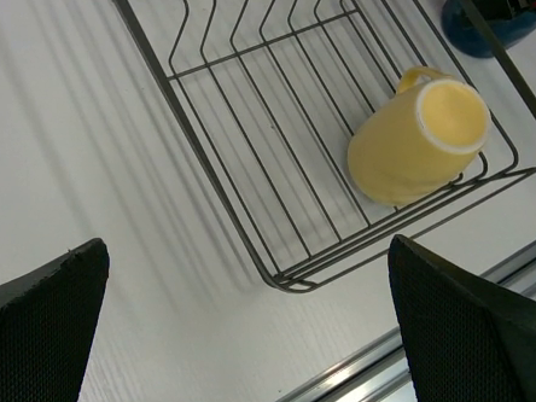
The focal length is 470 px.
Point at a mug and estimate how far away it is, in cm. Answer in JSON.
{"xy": [426, 134], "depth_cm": 31.3}
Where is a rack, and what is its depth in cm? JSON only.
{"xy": [275, 29], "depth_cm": 46.3}
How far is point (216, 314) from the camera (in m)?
0.38
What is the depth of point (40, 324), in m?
0.10
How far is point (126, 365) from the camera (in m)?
0.36
